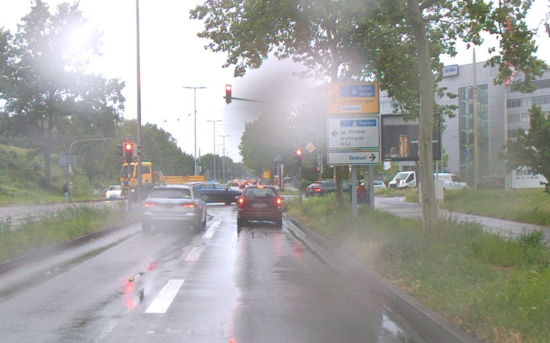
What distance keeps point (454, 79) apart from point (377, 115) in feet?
9.75

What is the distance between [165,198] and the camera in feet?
73.1

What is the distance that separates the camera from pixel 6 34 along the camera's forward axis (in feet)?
258

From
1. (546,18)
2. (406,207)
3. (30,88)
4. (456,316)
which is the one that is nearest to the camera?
(456,316)

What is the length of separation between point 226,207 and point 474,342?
20542 mm

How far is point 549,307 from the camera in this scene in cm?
634

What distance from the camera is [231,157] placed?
26924mm

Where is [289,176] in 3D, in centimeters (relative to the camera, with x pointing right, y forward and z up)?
(55, 2711, -19)

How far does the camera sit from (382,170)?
88.1 feet

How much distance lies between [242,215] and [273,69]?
524 centimetres

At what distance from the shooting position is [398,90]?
31.0 meters

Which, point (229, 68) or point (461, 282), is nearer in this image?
point (461, 282)

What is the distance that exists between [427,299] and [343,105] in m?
18.6

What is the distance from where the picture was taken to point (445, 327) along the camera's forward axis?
7.35m

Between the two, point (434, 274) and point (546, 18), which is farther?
point (546, 18)

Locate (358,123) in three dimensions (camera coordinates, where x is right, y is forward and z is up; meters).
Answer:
(3.07, 26.91, 1.68)

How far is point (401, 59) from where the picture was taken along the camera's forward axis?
88.9 ft

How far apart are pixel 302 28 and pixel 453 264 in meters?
16.6

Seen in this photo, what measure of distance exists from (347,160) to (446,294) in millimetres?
18562

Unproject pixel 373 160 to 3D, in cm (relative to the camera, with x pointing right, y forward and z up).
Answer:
(361, 2686, 39)

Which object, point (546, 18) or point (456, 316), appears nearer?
point (456, 316)

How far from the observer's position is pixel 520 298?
22.4 feet

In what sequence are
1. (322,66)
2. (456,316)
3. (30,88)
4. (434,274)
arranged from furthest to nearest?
(30,88)
(322,66)
(434,274)
(456,316)
